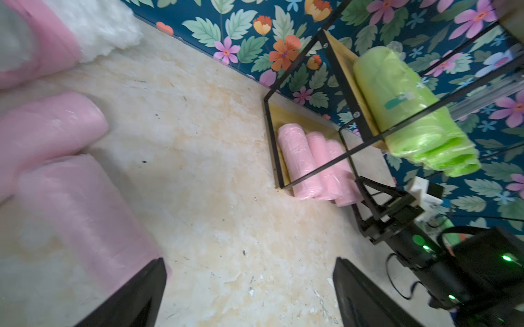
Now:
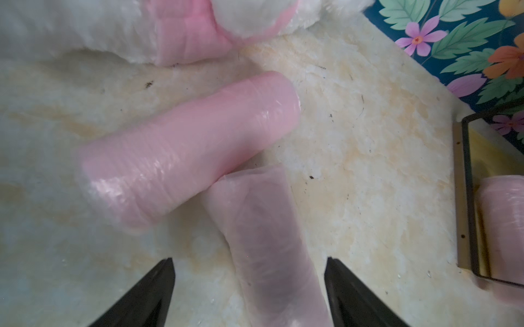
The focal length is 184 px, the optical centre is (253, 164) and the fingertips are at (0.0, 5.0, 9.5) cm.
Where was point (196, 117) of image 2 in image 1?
out of view
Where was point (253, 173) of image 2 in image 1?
[48, 164]
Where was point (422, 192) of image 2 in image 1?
[243, 150]
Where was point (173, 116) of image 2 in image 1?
out of view
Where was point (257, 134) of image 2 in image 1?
[56, 138]
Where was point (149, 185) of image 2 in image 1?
out of view
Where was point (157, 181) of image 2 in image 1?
out of view
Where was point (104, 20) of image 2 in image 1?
out of view
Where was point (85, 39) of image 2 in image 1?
out of view
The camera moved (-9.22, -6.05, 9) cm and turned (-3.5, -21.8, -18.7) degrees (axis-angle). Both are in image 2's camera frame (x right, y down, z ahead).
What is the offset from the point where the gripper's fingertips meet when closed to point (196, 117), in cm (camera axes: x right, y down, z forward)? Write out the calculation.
In image 1: out of view, so can't triangulate
Estimated depth: about 11.3 cm
Right of the camera: about -3.5 cm
Down from the camera: about -2.7 cm
Offset = (right, down, depth) - fingertips = (-3.5, -2.7, 11.3) - (0.0, 5.0, 9.5) = (-3.5, -7.7, 1.8) cm
Between the fingers? no
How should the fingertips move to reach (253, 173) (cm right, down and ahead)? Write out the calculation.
In image 1: (48, 164)
Lens distortion: small
With the camera's turn undone = (48, 164) rotated by (3.5, 21.8, 18.7) degrees = (169, 114)
Parallax in x = 169 - 253 = -84 px
Pixels from centre = 169 - 253 = -84 px
Depth = (focal length * move right - pixels from centre * move ahead) / parallax = (184 * (-9.22) - (-84) * 9) / (-84) = (-1696.48 - (-756)) / (-84) = -940.48 / (-84) = 11.2 cm
Right of the camera = (x - centre x) * depth / focal length = (253 - 253) * 11.2 / 184 = 0.0 cm
Down from the camera = (y - centre y) * depth / focal length = (173 - 164) * 11.2 / 184 = 0.5 cm
Offset = (right, down, depth) - fingertips = (0.0, 0.5, 11.2) - (0.0, 5.0, 9.5) = (0.0, -4.5, 1.7) cm
Between the fingers? no
